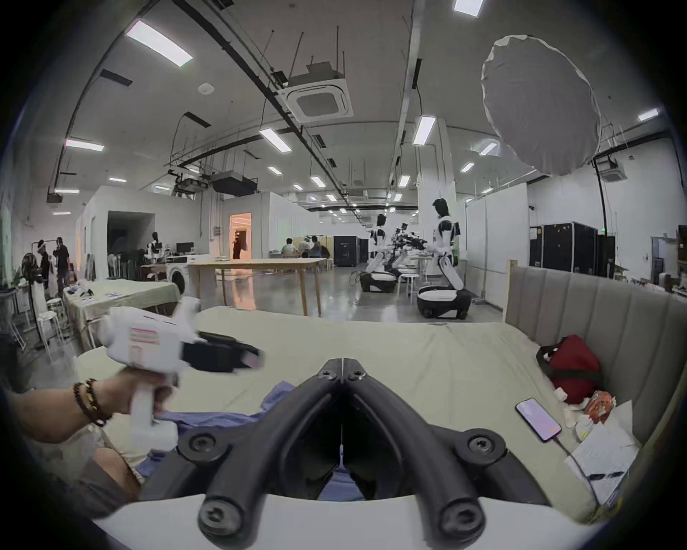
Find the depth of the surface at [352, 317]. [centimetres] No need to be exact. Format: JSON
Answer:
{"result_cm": 266}
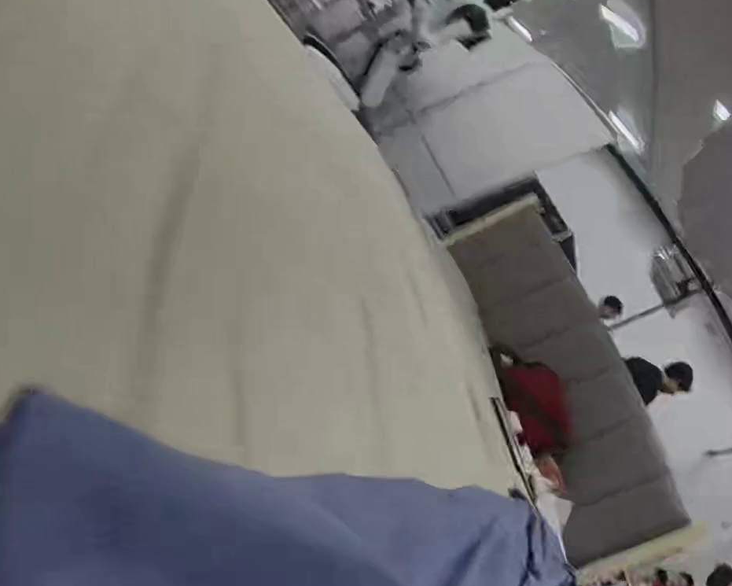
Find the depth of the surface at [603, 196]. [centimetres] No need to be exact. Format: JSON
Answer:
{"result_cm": 709}
